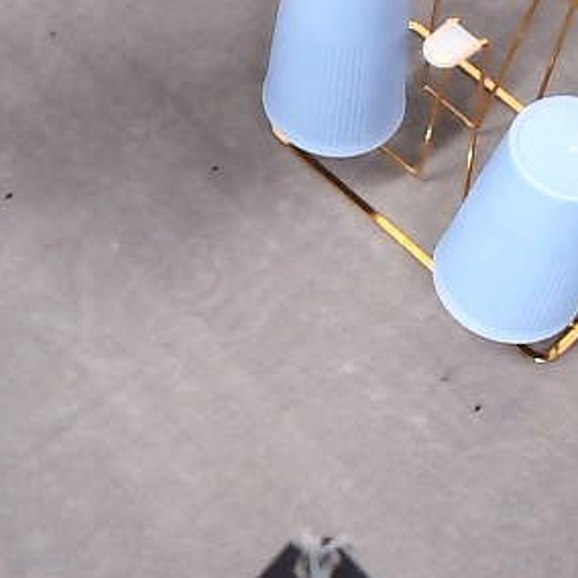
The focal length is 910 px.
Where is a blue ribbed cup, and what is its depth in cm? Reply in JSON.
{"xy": [334, 80], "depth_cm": 46.0}
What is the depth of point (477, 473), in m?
0.49
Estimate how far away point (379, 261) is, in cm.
53.8
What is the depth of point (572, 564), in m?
0.47
